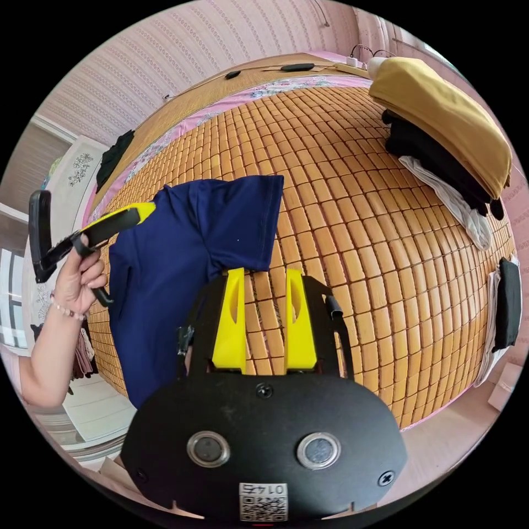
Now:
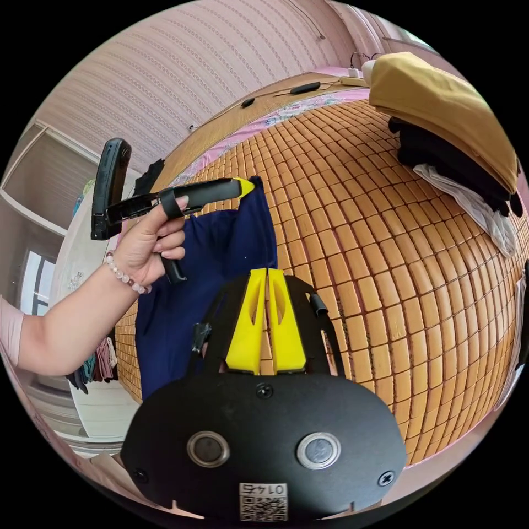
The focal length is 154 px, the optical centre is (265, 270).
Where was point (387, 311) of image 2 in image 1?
[370, 281]
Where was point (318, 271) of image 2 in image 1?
[305, 243]
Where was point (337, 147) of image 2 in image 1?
[326, 127]
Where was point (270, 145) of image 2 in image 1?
[255, 117]
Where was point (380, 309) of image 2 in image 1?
[363, 279]
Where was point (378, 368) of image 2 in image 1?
[363, 334]
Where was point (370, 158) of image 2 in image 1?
[358, 142]
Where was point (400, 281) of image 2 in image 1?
[381, 256]
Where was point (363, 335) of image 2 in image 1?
[349, 303]
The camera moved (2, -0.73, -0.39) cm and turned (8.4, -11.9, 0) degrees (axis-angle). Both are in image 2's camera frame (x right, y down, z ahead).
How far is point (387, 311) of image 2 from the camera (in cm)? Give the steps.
Match in image 1: (370, 281)
Lens distortion: too large to triangulate
Depth ≈ 11.1 cm
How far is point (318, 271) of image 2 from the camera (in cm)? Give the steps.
Match in image 1: (305, 243)
Lens distortion: small
With the camera's turn undone = (305, 243) rotated by (-8.4, 11.9, 0) degrees = (341, 265)
Disparity in x = 341 - 318 = 23 px
Pixels from centre = 341 - 265 = 76 px
Depth = (focal length * move right - pixels from centre * move ahead) / disparity = (154 * 2 - 76 * (-0.39)) / 23 = (308 - (-29.64)) / 23 = 337.64 / 23 = 14.7 cm
